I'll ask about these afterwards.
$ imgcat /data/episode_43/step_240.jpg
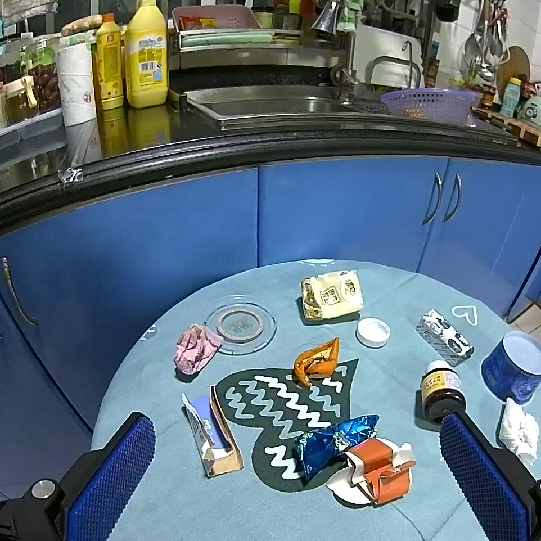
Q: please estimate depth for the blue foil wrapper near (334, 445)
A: 27.9cm.
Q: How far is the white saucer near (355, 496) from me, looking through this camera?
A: 26.7cm.
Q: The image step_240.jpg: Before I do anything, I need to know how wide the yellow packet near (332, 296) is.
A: 7.4cm.
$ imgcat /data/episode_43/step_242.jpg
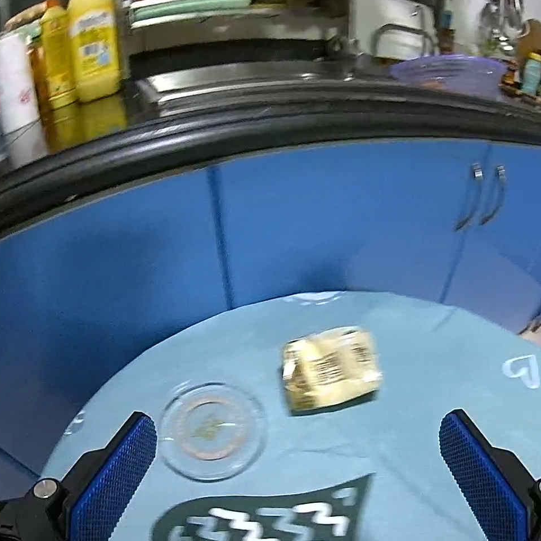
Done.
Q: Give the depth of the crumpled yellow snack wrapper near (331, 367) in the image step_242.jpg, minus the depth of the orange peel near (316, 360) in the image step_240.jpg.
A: -10.5cm.
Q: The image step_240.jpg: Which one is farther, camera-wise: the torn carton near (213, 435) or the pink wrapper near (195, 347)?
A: The pink wrapper.
